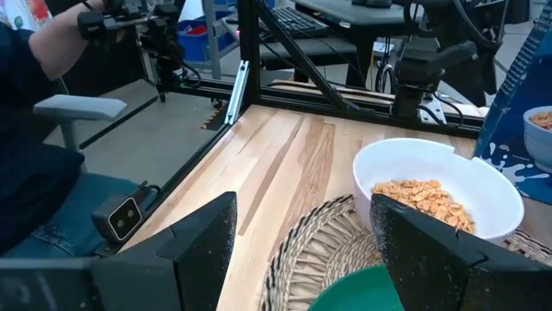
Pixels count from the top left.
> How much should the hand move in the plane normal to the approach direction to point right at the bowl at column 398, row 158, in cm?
It's 16.3 cm to the right and 9.1 cm down.
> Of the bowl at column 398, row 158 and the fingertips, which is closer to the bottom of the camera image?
The fingertips are closer to the bottom edge than the bowl at column 398, row 158.
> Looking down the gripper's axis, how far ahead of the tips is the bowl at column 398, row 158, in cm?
Roughly 28.8 cm ahead of the tips.
